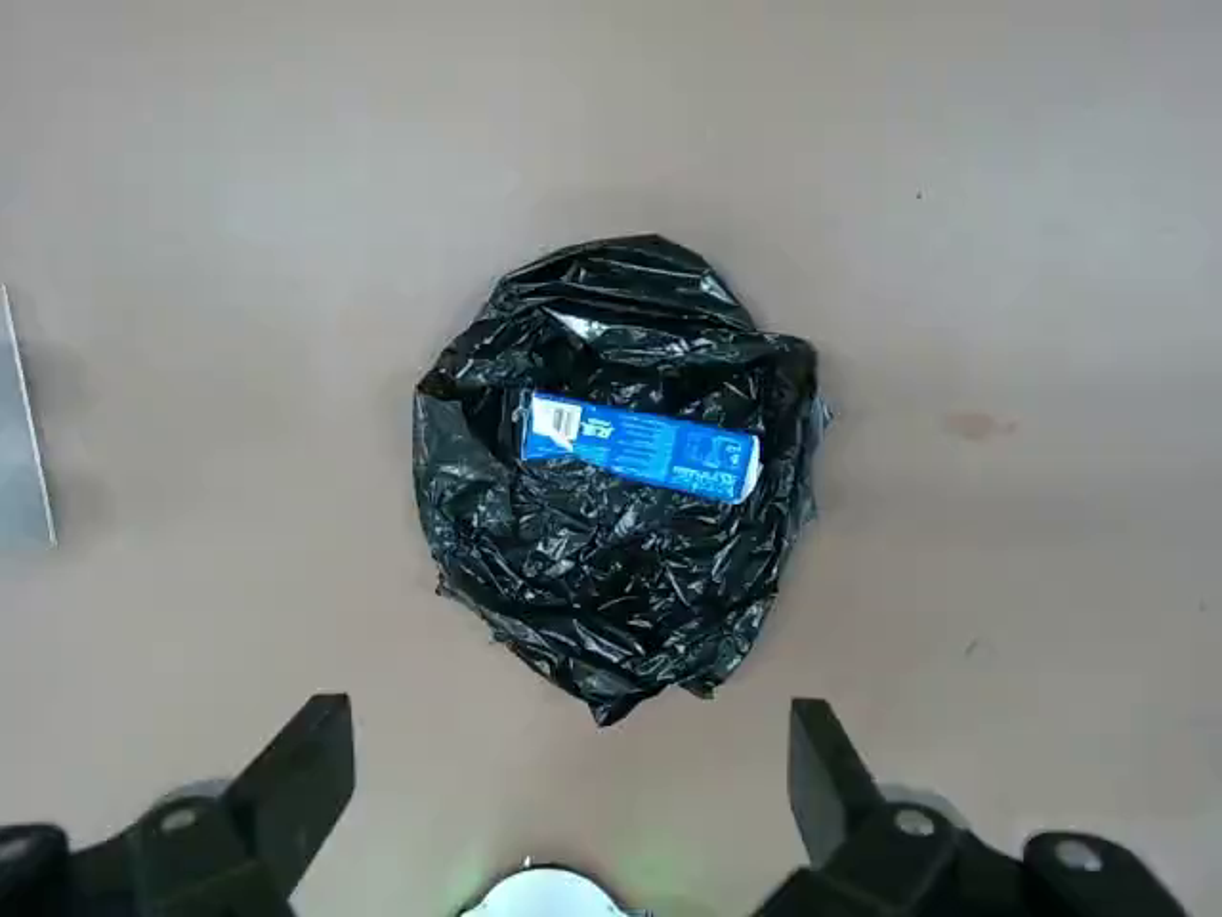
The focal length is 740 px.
Quick check: width of the black bag located at (625, 587), in inches? Format: JSON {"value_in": 13.0}
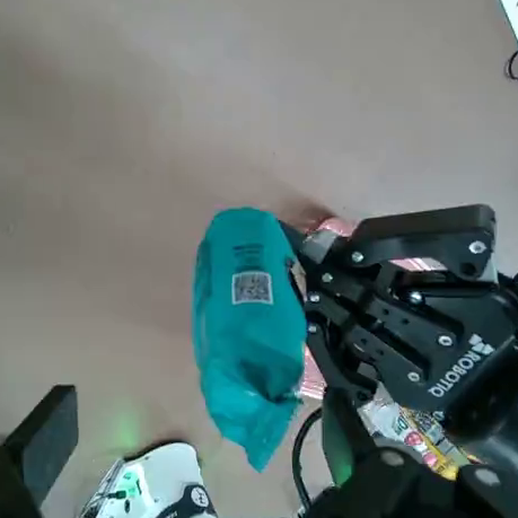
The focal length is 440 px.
Quick check: width of the teal snack located at (249, 321), in inches? Format: JSON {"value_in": 1.7}
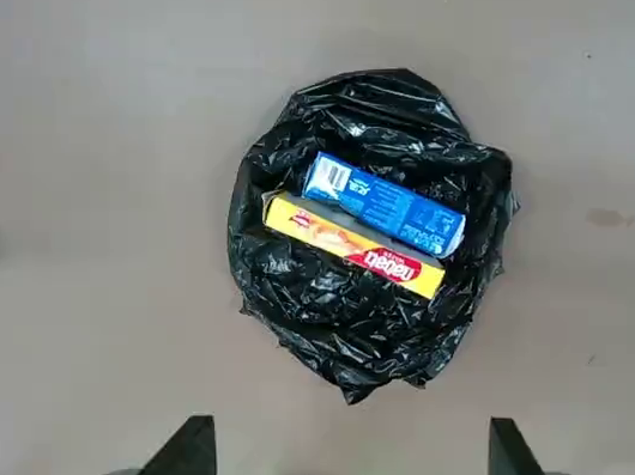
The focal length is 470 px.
Quick check: width of the long yellow-orange pack located at (327, 229), in inches? Format: JSON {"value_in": 1.6}
